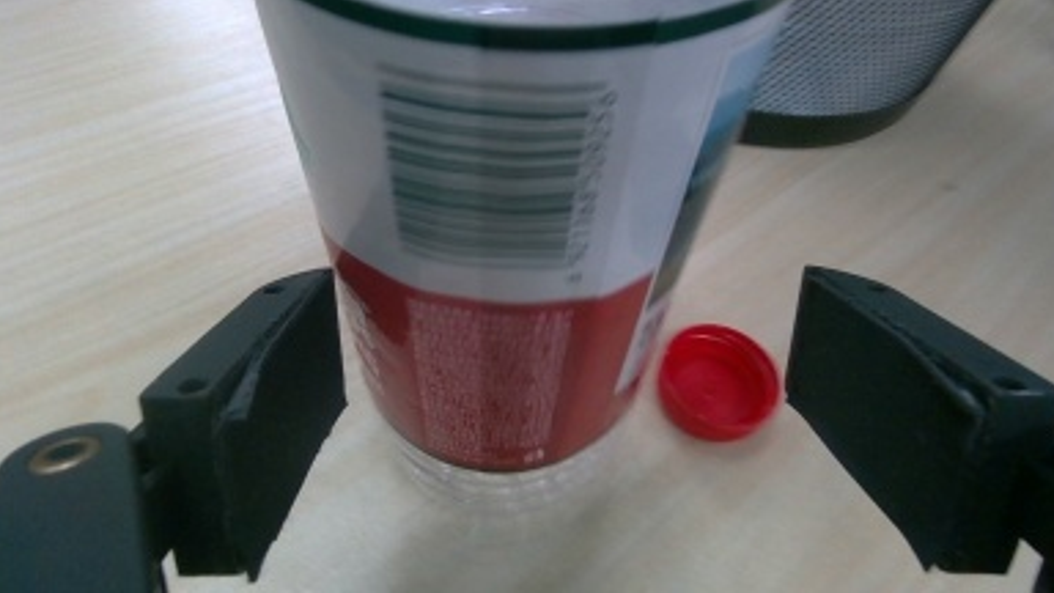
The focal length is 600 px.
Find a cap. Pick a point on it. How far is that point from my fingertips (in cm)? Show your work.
Where the fingertips would meet: at (558, 303), depth ≈ 11.4 cm
Cap: at (720, 382), depth ≈ 17.1 cm
Ahead = object depth - fingertip depth = 17.1 - 11.4 = 5.7 cm
Right of the fingertips ≈ 5.1 cm
Down from the fingertips ≈ 2.7 cm
Distance = √(ahead² + right² + down²) = √(5.7² + 5.1² + 2.7²) = 8.1 cm
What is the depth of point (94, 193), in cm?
21.1
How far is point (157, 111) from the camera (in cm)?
24.2
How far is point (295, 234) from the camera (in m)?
0.204
